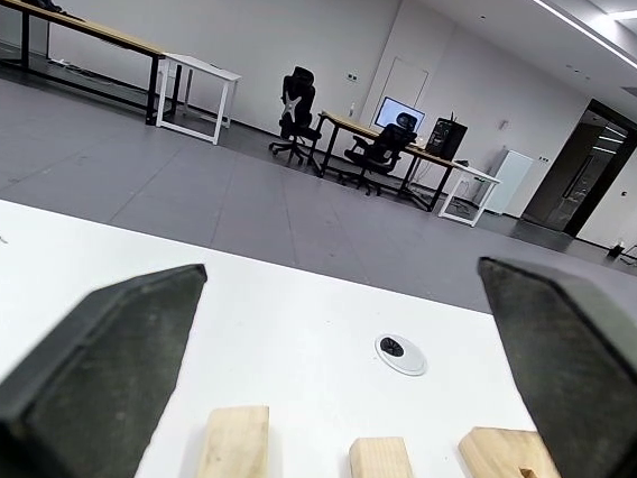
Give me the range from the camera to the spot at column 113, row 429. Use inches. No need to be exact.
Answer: 2 inches.
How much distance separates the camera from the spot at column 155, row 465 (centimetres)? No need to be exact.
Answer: 19 centimetres.
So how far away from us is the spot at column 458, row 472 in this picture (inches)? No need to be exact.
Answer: 10 inches.
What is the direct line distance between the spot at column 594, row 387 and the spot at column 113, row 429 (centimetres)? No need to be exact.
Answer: 8 centimetres.
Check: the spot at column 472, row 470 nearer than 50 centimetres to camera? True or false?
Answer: True.
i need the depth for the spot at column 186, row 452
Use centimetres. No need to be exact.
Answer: 21 centimetres.
